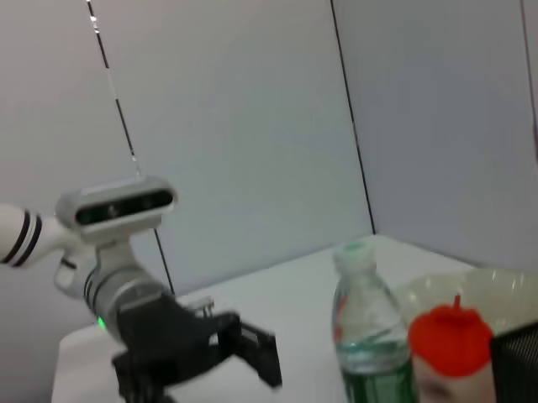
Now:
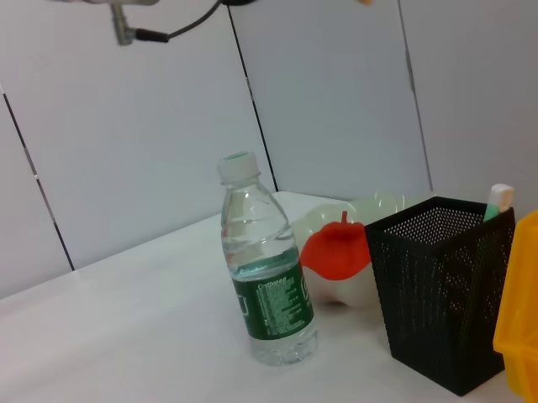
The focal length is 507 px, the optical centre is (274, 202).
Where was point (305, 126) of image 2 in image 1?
[411, 175]
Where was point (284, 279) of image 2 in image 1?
[395, 375]
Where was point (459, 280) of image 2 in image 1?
out of view
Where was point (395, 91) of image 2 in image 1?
[516, 157]
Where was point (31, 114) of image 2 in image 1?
[150, 153]
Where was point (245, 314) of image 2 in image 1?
[349, 400]
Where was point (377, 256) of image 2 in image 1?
[501, 369]
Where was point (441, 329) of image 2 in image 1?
out of view
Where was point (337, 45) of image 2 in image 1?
[454, 102]
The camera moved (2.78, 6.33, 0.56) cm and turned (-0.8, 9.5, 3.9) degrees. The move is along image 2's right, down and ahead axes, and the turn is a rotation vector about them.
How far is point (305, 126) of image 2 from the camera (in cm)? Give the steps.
In image 1: (411, 175)
Lens distortion: small
Without the rotation = (411, 175) rotated by (0.8, -9.5, -3.9) degrees = (322, 163)
Parallax in y = 163 − 126 = 37 px
Pixels from centre = 163 − 202 = -39 px
Depth = (focal length × move down − pixels from centre × move ahead) ÷ parallax = (507 × 6.33 − (-39) × 0.56) ÷ 37 = (3209.31 − (-21.84)) ÷ 37 = 3231.15 ÷ 37 = 87.3 cm
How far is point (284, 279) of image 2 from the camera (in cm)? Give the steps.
In image 1: (395, 375)
Lens distortion: small
Without the rotation = (395, 375) rotated by (0.8, -9.5, -3.9) degrees = (319, 357)
Parallax in y = 357 − 279 = 78 px
Pixels from centre = 357 − 202 = 155 px
Depth = (focal length × move down − pixels from centre × move ahead) ÷ parallax = (507 × 6.33 − 155 × 0.56) ÷ 78 = (3209.31 − 86.8) ÷ 78 = 3122.51 ÷ 78 = 40.0 cm
